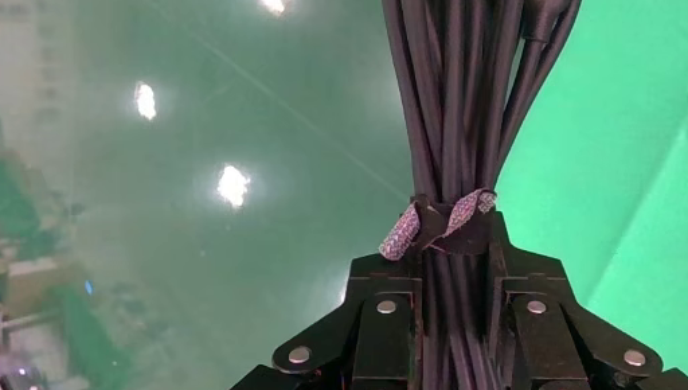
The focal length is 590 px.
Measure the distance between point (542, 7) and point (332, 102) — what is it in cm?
41.4

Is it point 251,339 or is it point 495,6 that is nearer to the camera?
point 495,6

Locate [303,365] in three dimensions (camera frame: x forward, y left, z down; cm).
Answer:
(10.7, 0.7, 3.1)

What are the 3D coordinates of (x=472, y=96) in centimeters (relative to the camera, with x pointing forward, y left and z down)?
(13.7, -3.1, -2.3)

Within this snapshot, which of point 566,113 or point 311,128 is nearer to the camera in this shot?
point 566,113

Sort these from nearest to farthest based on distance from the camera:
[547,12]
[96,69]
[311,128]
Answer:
[547,12], [311,128], [96,69]

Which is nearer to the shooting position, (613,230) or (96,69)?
(613,230)

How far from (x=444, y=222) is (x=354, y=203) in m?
0.403

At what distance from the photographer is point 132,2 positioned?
77.5 centimetres

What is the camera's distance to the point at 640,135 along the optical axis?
0.346m

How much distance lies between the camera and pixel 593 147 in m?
0.369

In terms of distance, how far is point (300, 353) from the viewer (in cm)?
11.1

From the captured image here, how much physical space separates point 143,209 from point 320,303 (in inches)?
14.85

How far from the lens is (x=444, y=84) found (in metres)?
0.139

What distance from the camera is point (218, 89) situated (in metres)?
0.673

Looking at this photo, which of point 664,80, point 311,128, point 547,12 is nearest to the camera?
point 547,12

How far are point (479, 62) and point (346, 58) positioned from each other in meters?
0.393

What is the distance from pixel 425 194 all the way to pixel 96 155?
90.3cm

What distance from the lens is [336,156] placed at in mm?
551

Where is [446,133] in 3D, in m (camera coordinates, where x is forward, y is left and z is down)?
(0.138, -0.025, -0.015)

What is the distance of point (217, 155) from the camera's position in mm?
698

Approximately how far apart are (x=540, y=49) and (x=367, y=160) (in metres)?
0.386

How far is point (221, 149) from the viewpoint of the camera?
2.260ft
